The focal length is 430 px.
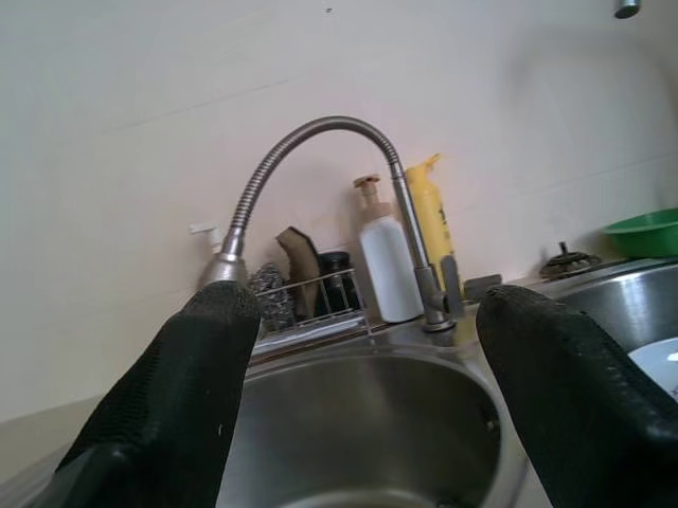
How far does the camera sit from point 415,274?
48.7cm

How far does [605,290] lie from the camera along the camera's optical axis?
1.592 feet

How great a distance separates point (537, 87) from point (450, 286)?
0.346 meters

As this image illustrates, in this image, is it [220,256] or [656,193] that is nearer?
[220,256]

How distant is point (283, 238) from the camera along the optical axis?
525mm

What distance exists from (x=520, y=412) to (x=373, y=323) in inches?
18.20

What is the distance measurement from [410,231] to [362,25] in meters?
0.307

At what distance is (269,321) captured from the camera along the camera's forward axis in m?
0.534

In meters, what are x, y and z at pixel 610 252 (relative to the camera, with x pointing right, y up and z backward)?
(0.356, 0.000, -0.568)

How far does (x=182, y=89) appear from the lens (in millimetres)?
581

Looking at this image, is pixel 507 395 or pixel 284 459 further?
pixel 284 459

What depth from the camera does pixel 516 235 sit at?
1.938ft

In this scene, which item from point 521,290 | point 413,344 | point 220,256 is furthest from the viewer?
point 413,344

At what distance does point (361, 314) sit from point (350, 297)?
2.5 centimetres

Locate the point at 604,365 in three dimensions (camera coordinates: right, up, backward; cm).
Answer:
(3.8, -1.7, -6.3)

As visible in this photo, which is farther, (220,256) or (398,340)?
(398,340)

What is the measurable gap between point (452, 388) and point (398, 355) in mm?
80

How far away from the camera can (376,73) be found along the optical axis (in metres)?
0.582

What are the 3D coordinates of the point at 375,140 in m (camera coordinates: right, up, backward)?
(0.036, 0.121, -0.466)

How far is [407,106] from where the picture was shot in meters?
0.580

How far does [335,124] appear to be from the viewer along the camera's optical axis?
0.442 metres

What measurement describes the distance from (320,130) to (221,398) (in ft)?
1.267

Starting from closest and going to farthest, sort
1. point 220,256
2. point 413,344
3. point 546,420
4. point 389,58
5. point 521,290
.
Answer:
point 546,420, point 521,290, point 220,256, point 413,344, point 389,58
